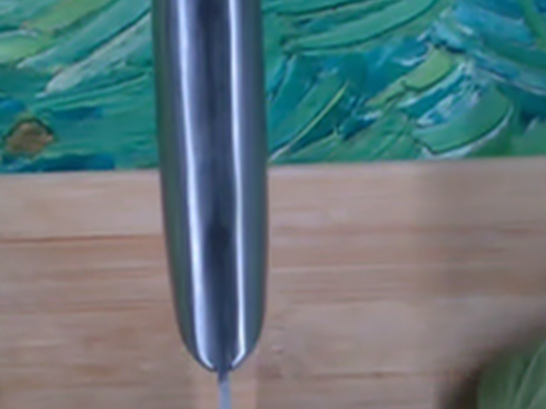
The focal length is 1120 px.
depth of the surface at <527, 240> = 11.7 inches.
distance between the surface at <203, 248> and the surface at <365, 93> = 6.3 inches.
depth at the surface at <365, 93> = 12.5 inches.
